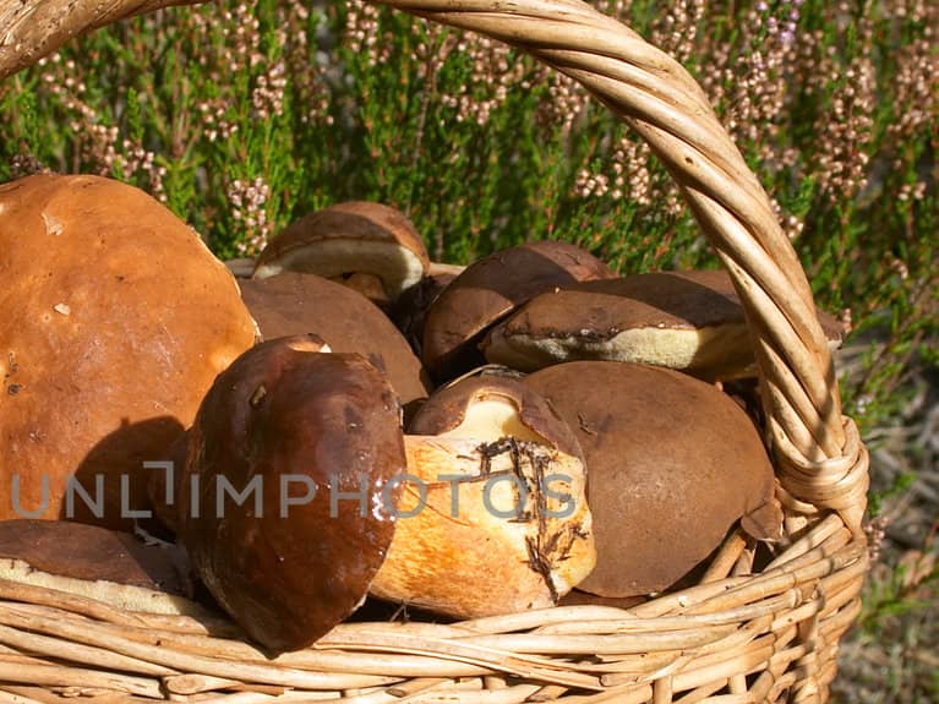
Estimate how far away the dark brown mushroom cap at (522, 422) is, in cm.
92.1
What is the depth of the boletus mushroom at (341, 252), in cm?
106.0
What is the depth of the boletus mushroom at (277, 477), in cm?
86.5
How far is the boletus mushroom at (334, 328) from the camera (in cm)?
101.2
